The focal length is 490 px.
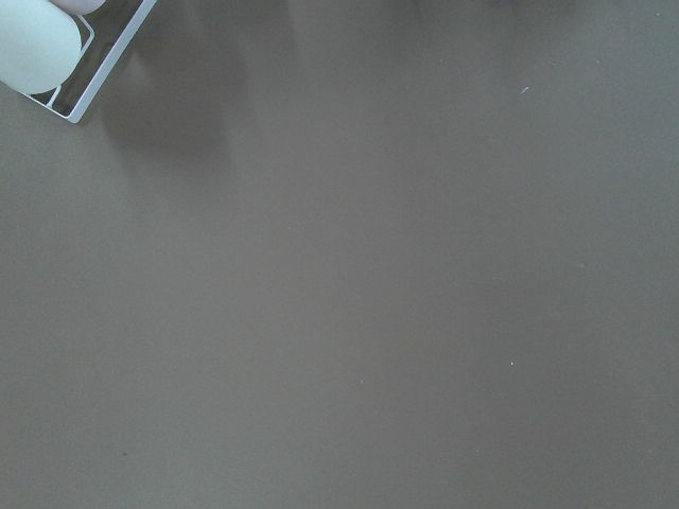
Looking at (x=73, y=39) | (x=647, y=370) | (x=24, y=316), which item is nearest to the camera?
(x=73, y=39)

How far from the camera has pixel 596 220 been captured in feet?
1.444

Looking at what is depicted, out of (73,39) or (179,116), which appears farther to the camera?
(179,116)

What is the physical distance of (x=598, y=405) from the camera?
426 mm

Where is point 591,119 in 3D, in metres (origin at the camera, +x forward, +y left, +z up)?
(0.449, -0.229, 0.126)

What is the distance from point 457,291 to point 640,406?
18.4 cm

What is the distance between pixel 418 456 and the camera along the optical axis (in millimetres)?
429

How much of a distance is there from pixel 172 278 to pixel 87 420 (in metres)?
0.149

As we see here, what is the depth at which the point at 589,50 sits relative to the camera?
455 millimetres

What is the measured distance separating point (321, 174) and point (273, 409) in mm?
217

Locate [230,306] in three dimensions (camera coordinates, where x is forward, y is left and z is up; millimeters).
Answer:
(449, 99, -45)

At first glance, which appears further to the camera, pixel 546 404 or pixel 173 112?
pixel 173 112

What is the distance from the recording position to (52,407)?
448 millimetres

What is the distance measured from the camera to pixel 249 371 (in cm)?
44.3

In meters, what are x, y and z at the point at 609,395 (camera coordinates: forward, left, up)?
(0.426, -0.233, -0.119)

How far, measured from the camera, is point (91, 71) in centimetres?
47.0

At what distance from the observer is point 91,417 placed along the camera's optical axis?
446mm

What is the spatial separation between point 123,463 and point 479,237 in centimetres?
37.8

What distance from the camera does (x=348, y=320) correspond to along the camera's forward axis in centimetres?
44.3

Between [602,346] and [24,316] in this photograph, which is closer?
[602,346]

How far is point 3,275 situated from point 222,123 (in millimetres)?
250

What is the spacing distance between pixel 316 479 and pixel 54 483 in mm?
237

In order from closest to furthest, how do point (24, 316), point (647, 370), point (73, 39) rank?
1. point (73, 39)
2. point (647, 370)
3. point (24, 316)
